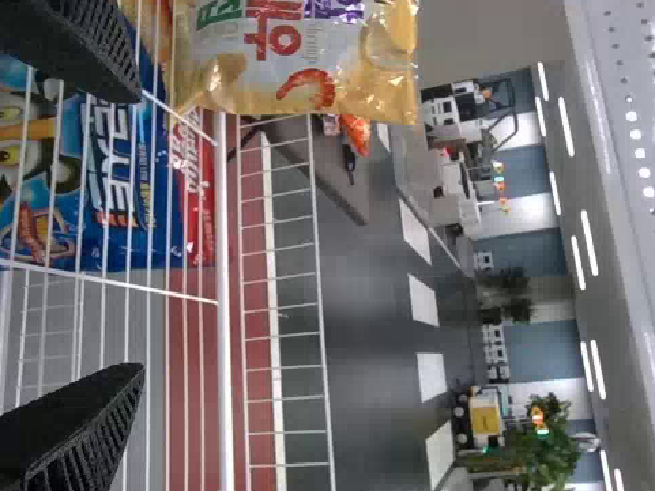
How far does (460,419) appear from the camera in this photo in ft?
22.922

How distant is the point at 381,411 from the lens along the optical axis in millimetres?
4296

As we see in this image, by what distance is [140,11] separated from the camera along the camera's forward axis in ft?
1.612

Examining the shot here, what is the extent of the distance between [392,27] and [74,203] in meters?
0.312

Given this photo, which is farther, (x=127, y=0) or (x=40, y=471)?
(x=127, y=0)

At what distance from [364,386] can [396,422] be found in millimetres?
836

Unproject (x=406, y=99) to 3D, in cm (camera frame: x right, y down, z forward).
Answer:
(6.9, -12.8, 46.5)

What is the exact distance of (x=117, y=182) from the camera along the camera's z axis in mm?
470

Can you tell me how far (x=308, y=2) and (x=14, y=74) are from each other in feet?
0.854

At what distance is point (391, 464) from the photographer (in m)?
4.341

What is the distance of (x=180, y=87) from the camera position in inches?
18.85

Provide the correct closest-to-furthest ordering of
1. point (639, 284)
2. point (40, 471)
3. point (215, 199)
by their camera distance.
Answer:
point (40, 471)
point (639, 284)
point (215, 199)

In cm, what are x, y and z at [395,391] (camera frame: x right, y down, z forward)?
(60.2, 128.3, 473.0)

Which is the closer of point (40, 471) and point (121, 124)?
point (40, 471)

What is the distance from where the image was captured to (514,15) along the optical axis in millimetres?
1981

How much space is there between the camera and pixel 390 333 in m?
4.869

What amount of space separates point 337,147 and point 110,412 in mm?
1446

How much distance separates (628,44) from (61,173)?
484mm

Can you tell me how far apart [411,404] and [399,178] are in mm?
2458

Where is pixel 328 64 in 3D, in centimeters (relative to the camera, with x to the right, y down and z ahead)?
(0.1, -15.4, 45.2)

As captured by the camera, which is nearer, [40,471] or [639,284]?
[40,471]

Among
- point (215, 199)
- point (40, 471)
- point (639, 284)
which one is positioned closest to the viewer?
point (40, 471)

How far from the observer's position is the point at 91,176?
45.9cm
